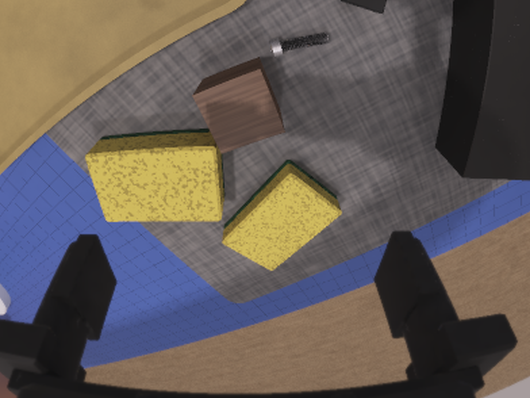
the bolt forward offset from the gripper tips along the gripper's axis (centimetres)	14
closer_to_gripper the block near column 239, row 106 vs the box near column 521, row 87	block
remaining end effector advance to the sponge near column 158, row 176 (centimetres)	12
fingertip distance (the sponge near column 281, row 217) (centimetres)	15
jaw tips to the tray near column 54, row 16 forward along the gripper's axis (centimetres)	15
